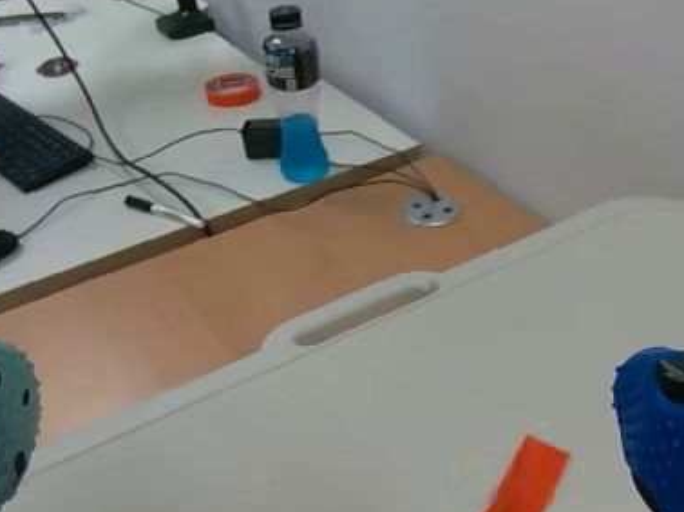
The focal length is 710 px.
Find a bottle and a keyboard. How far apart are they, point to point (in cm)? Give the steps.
Bottle: pixel (292, 47), depth ≈ 84.9 cm
Keyboard: pixel (33, 156), depth ≈ 102.3 cm
Difference across the image ≈ 41.0 cm
Depth difference = 102.3 - 84.9 = 17.4 cm
Straight-line distance = √(difference across the image² + depth difference²) = √(41.0² + 17.4²) = 44.5 cm
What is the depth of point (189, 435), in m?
0.39
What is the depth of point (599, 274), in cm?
48.2
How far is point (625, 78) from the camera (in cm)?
69.3
